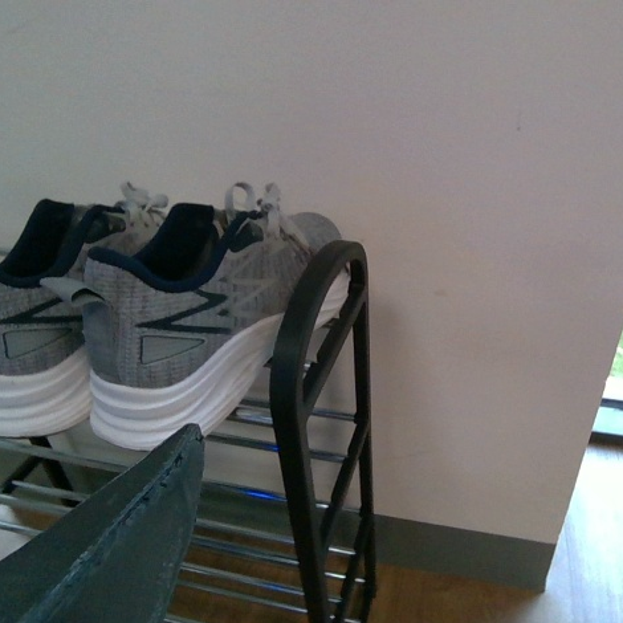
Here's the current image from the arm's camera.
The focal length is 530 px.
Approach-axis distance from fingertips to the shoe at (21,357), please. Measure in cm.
Close to 16.8 centimetres.
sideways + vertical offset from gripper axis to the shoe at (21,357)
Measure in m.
Move the gripper 0.209 metres to the left and 0.093 metres down.
